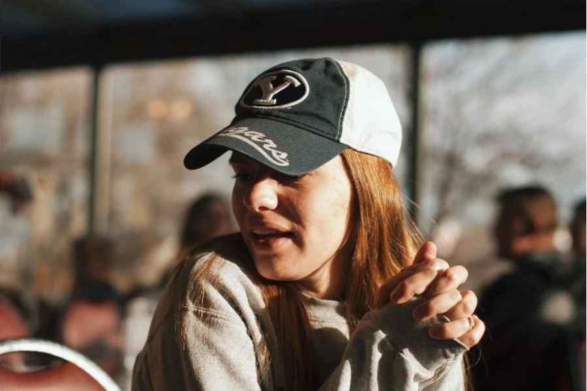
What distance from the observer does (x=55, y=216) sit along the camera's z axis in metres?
5.32

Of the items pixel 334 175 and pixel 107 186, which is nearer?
pixel 334 175

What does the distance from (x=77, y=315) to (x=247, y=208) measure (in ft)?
9.61

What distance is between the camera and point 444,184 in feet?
14.5

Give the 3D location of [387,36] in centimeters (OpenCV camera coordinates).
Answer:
(51, -87, 375)

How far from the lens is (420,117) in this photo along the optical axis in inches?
150

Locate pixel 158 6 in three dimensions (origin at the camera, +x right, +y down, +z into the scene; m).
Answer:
(-0.78, -1.10, 3.96)

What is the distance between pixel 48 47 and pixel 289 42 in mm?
1826

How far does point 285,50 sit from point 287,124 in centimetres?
293

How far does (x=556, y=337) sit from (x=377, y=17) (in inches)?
76.1

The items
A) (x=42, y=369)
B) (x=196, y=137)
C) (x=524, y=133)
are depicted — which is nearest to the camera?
(x=42, y=369)

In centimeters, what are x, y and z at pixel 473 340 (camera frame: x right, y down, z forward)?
(27, 22, 101)

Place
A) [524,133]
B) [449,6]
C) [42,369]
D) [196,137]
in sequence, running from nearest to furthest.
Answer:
[42,369]
[449,6]
[524,133]
[196,137]

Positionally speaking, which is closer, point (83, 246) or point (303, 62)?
point (303, 62)

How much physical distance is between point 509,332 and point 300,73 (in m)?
2.02

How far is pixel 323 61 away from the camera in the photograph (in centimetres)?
122

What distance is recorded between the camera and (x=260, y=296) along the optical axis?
112 centimetres

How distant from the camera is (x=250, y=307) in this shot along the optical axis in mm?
1110

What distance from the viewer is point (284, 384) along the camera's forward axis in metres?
1.12

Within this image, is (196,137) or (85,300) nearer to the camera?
(85,300)

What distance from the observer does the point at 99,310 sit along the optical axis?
12.3 feet

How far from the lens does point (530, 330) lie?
109 inches

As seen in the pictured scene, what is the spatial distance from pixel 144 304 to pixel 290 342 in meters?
3.21
